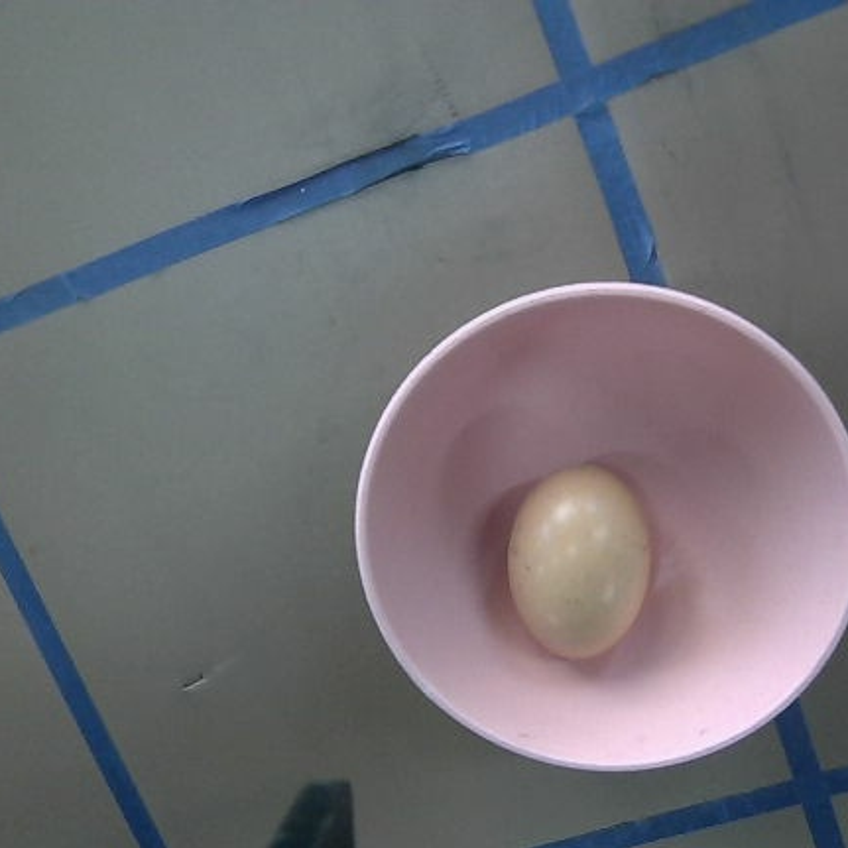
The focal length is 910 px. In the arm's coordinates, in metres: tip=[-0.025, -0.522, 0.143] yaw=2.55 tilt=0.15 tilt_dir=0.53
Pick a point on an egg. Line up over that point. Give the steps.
Egg: pixel (581, 561)
Going straight down, the gripper lands at: (620, 588)
Gap right in the picture ≈ -0.011 m
Gap up in the picture ≈ 0.008 m
Picture right, in the arm's axes = (cos(yaw), sin(yaw)) = (cos(2.55), sin(2.55)) = (-0.830, 0.558)
Picture up, in the arm's axes = (-sin(yaw), cos(yaw)) = (-0.558, -0.830)
Move = gap right · picture right + gap up · picture up = -0.011 · (-0.830, 0.558) + 0.008 · (-0.558, -0.830) = (0.005, -0.013) m
Target = tip + move = (-0.025, -0.522) + (0.005, -0.013) = (-0.020, -0.535) m
Distance to move = √(0.005² + (-0.013)²) = 0.014 m
Lined up to begin with (within 0.02 m)? 0.014 < 0.02, so yes
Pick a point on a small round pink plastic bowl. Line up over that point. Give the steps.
Small round pink plastic bowl: pixel (648, 382)
Going straight down, the gripper lands at: (620, 588)
Gap right in the picture ≈ 0.008 m
Gap up in the picture ≈ 0.056 m
Picture right, in the arm's axes = (cos(yaw), sin(yaw)) = (cos(2.55), sin(2.55)) = (-0.830, 0.558)
Picture up, in the arm's axes = (-sin(yaw), cos(yaw)) = (-0.558, -0.830)
Move = gap right · picture right + gap up · picture up = 0.008 · (-0.830, 0.558) + 0.056 · (-0.558, -0.830) = (-0.038, -0.042) m
Target = tip + move = (-0.025, -0.522) + (-0.038, -0.042) = (-0.063, -0.564) m
Distance to move = √((-0.038)² + (-0.042)²) = 0.057 m
Lined up to begin with (within 0.02 m)? 0.057 ≥ 0.02, so no
